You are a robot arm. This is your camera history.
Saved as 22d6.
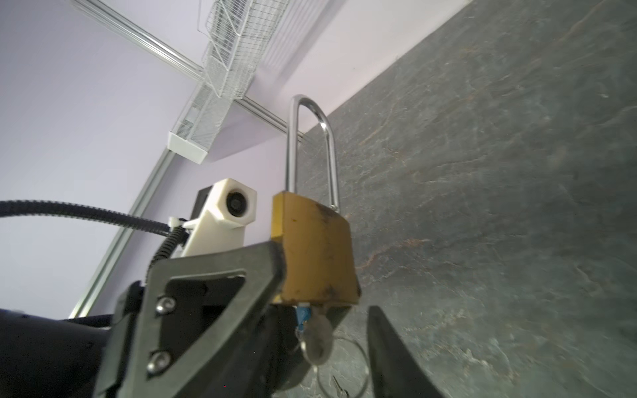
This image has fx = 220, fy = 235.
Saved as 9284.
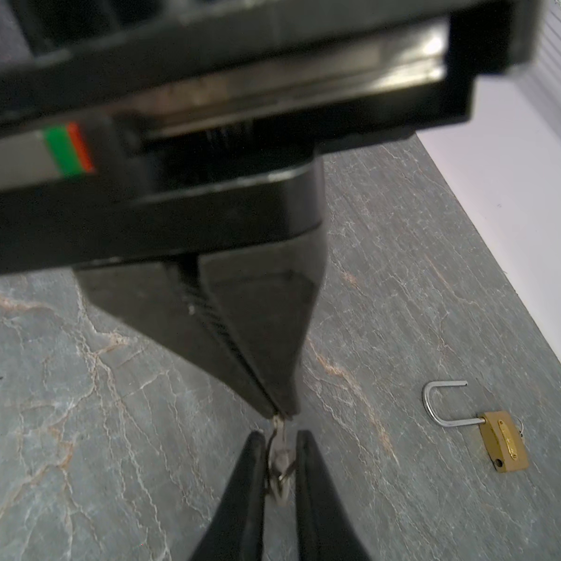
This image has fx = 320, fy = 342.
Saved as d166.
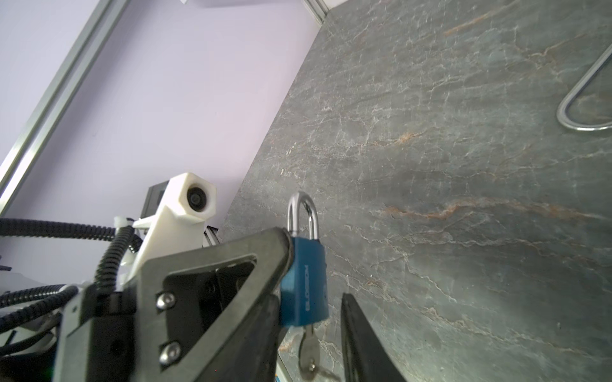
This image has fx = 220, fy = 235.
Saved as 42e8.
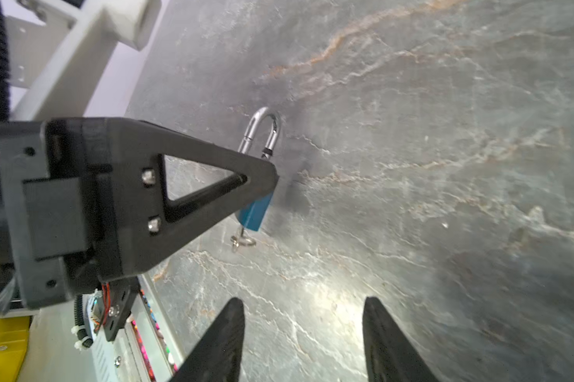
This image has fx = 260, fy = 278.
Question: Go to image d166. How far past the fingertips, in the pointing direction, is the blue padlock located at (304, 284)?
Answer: 5mm

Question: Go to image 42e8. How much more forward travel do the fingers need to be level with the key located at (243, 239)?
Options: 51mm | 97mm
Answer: 97mm

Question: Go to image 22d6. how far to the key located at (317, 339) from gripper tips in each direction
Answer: left 1mm; down 5mm; back 5mm

